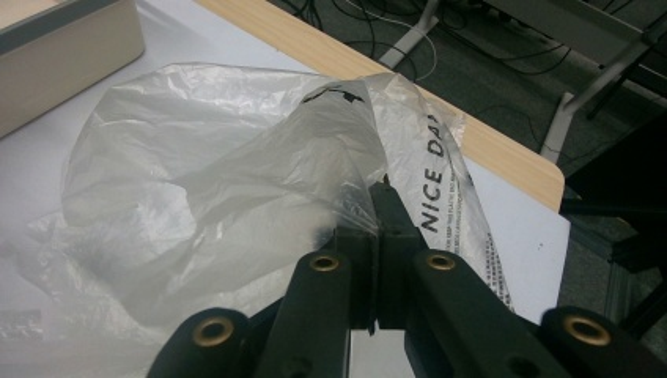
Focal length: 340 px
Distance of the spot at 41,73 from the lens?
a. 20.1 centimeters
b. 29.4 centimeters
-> b
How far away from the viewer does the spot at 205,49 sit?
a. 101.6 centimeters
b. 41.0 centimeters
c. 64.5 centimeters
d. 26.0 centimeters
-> b
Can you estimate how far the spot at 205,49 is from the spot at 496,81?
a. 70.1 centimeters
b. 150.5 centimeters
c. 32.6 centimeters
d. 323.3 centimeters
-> b
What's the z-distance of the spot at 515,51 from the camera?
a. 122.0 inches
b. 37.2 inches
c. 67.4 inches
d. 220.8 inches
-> c
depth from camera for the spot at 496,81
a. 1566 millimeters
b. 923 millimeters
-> a
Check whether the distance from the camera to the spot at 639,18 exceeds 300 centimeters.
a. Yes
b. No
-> b
